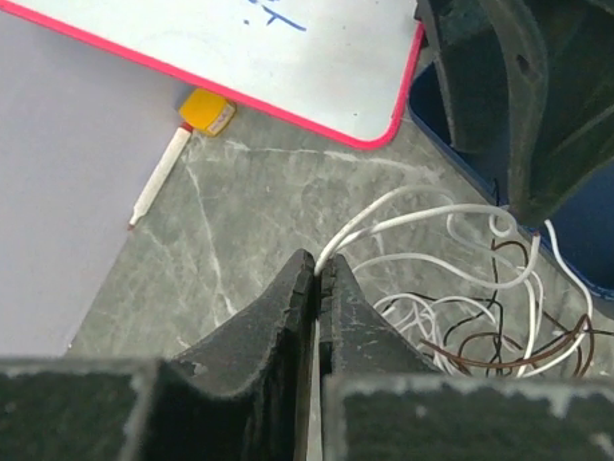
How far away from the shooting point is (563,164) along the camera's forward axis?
178 millimetres

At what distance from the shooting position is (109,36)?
13.62 inches

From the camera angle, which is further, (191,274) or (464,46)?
(191,274)

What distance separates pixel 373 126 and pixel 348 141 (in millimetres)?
22

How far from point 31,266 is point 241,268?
7.20 inches

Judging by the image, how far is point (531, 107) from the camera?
154 mm

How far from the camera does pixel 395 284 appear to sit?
0.381 m

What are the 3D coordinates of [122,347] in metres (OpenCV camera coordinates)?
(-0.154, 0.098, 0.502)

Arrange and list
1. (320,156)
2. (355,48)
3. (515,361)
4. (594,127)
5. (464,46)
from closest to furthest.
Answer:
1. (594,127)
2. (464,46)
3. (515,361)
4. (355,48)
5. (320,156)

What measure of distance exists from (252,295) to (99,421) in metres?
0.414

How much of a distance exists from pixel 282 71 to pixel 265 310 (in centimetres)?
29.5

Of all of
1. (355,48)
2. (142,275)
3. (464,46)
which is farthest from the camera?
(142,275)

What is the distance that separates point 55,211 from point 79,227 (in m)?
0.027

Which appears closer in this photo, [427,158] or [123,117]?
[427,158]

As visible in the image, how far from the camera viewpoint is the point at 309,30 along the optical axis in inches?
15.07

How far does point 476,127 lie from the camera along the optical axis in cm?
22.8

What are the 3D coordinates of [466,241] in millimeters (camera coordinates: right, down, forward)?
(102, 7, 363)

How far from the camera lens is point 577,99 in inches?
6.24

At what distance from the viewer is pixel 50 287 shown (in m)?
0.515

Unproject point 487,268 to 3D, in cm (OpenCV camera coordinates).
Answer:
(11.1, 2.3, 35.0)

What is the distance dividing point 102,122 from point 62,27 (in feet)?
0.550

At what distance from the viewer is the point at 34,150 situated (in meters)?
0.470
